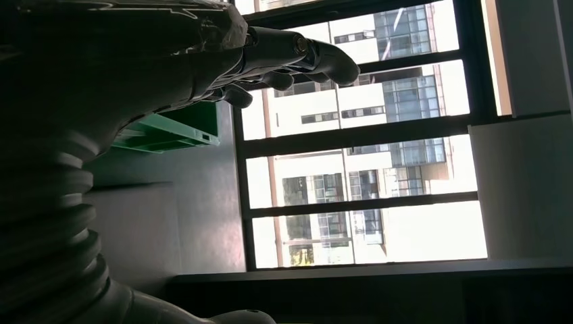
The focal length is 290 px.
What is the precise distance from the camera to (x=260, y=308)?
0.398 m
